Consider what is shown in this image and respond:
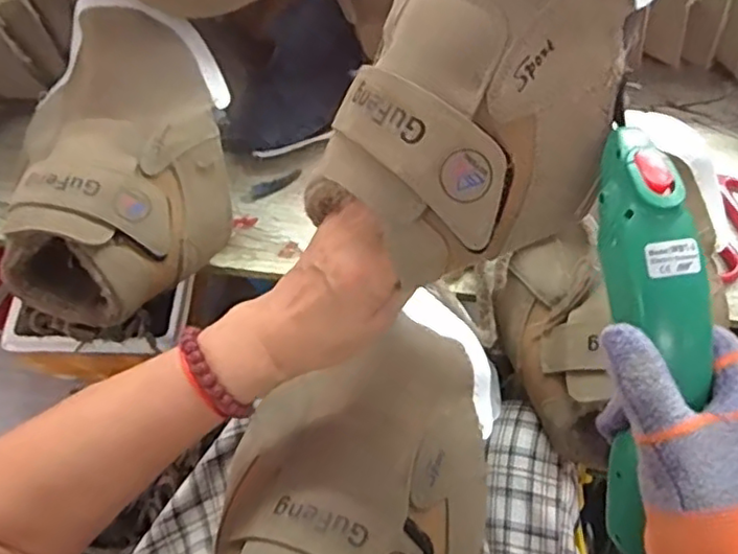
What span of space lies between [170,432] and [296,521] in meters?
0.086

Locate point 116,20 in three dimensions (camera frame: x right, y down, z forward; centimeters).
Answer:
(-20.4, -21.0, 56.2)

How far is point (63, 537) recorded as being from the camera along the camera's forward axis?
0.374m

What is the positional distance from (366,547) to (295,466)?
7.1 cm

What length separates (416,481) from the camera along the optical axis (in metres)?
0.410

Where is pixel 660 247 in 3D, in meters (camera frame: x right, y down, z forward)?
(0.128, -0.013, 0.274)

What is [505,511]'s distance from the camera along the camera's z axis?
0.508 meters

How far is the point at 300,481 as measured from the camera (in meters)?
0.398

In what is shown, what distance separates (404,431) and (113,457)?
0.562ft

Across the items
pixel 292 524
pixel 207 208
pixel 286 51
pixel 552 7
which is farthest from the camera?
pixel 286 51

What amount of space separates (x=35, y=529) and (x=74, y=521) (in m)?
0.018

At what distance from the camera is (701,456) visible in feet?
0.848

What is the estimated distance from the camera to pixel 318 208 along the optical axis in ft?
1.305

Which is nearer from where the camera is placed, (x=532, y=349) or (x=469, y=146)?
(x=469, y=146)

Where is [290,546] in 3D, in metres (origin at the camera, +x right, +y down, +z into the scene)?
(-0.042, 0.148, 0.364)

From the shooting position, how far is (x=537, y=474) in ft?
1.696

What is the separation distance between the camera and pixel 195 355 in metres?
0.374

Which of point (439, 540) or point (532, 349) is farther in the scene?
point (532, 349)

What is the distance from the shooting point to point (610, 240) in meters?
0.292

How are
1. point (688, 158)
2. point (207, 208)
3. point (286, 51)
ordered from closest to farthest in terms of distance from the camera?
point (688, 158)
point (207, 208)
point (286, 51)

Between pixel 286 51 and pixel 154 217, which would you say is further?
pixel 286 51

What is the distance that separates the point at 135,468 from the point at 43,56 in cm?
40.9

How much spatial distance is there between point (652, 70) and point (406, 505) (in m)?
0.502
